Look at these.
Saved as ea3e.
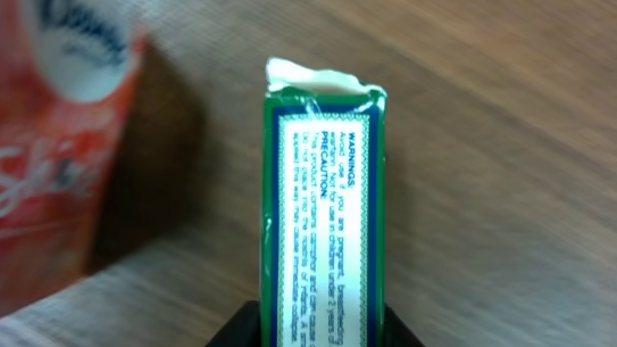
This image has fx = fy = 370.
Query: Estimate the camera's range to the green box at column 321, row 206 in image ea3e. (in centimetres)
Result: 6.9 centimeters, roughly.
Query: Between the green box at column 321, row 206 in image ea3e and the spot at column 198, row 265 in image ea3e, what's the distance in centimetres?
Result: Estimated: 5.4 centimeters.
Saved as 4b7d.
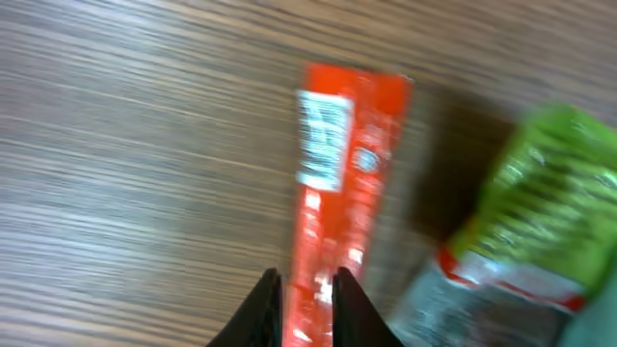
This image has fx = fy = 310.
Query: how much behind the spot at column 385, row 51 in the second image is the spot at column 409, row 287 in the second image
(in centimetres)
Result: Something like 3.1 centimeters.
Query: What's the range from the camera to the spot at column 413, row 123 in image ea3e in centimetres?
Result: Close to 10.7 centimeters.
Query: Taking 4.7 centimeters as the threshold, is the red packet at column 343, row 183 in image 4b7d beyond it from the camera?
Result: yes
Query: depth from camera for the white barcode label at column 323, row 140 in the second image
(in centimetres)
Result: The depth is 10.5 centimeters.
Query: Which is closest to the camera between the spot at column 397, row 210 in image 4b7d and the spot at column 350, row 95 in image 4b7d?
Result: Going with the spot at column 350, row 95 in image 4b7d.
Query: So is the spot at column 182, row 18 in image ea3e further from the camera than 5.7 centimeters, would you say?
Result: yes
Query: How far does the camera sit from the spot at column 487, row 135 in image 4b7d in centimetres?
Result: 12.2 centimeters.
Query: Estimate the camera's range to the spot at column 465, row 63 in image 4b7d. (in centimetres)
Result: 11.4 centimeters from the camera.
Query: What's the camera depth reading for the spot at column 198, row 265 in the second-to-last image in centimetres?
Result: 10.5 centimeters, roughly.
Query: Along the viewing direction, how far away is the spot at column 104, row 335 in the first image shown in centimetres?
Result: Around 10.5 centimeters.
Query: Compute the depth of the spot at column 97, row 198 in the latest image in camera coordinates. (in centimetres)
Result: The camera is 12.1 centimeters from the spot at column 97, row 198 in the latest image.
